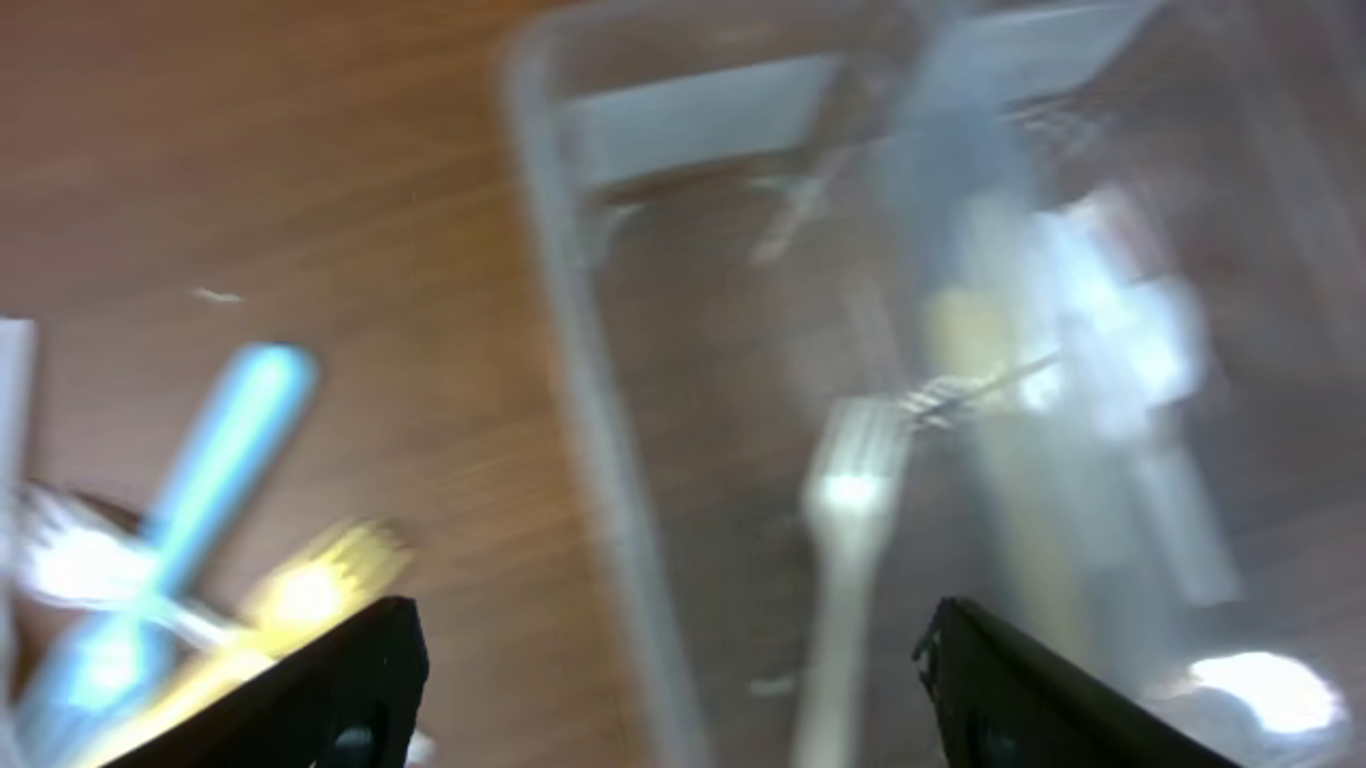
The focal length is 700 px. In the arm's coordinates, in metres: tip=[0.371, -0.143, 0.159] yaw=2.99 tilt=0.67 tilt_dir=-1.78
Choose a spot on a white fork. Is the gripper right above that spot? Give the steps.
White fork: at (850, 493)
Going straight down, the gripper lands at: (660, 570)
Gap right in the image ≈ 0.073 m
Gap up in the image ≈ 0.029 m
Image right, in the arm's axes = (cos(yaw), sin(yaw)) = (cos(2.99), sin(2.99)) = (-0.989, 0.151)
Image up, in the arm's axes = (-sin(yaw), cos(yaw)) = (-0.151, -0.989)
Move = gap right × image right + gap up × image up = 0.073 × (-0.989, 0.151) + 0.029 × (-0.151, -0.989) = (-0.077, -0.018) m
New position = tip + move = (0.371, -0.143) + (-0.077, -0.018) = (0.294, -0.161) m
Distance to move = √((-0.077)² + (-0.018)²) = 0.079 m
Lined up (within 0.02 m)? 0.079 ≥ 0.02, so no
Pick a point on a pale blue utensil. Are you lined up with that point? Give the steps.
Pale blue utensil: at (101, 673)
Going straight down, the gripper lands at: (660, 570)
Gap right in the image ≈ -0.186 m
Gap up in the image ≈ -0.034 m
Image right, in the arm's axes = (cos(yaw), sin(yaw)) = (cos(2.99), sin(2.99)) = (-0.989, 0.151)
Image up, in the arm's axes = (-sin(yaw), cos(yaw)) = (-0.151, -0.989)
Move = gap right × image right + gap up × image up = -0.186 × (-0.989, 0.151) + (-0.034) × (-0.151, -0.989) = (0.189, 0.006) m
New position = tip + move = (0.371, -0.143) + (0.189, 0.006) = (0.560, -0.137) m
Distance to move = √(0.189² + 0.006²) = 0.189 m
Lined up (within 0.02 m)? 0.189 ≥ 0.02, so no
